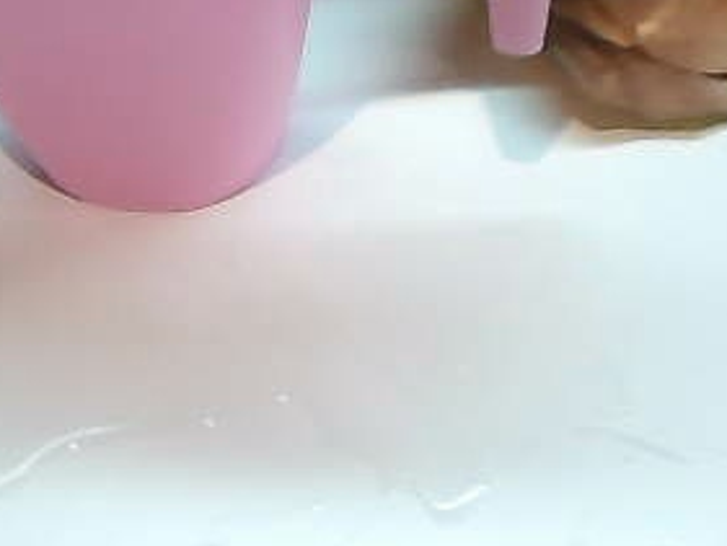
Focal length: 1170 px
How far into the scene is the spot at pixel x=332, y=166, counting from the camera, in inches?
14.4 inches.
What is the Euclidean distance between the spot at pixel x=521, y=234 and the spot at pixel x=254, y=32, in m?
approx 0.094 meters
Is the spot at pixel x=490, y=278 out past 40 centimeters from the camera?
No.
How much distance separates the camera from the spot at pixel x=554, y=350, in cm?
Roughly 30.5 centimeters.
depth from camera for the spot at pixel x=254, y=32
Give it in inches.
I'd say 12.4 inches.
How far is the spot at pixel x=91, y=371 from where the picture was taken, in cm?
31.5 centimeters, roughly.
